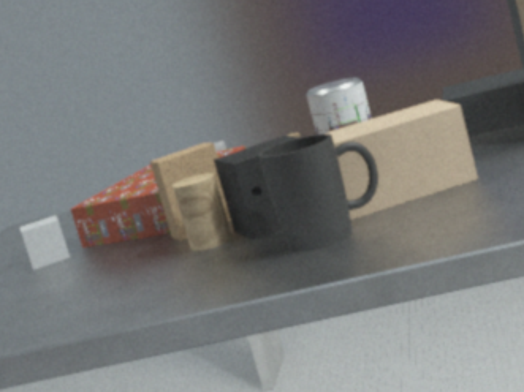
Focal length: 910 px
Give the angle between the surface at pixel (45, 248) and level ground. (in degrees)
About 90 degrees
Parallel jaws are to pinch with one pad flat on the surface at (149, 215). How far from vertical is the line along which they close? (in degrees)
About 90 degrees
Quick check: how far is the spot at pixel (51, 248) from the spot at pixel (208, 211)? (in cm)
About 24.7 centimeters
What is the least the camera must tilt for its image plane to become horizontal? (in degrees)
About 78 degrees
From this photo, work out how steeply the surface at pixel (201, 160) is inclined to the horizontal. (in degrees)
About 90 degrees
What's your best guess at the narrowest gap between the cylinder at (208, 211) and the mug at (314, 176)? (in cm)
About 9.5 centimeters
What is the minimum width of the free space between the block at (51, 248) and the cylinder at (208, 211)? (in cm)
About 19.3 centimeters
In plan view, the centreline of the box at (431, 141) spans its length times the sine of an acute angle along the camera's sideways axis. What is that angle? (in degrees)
About 84 degrees
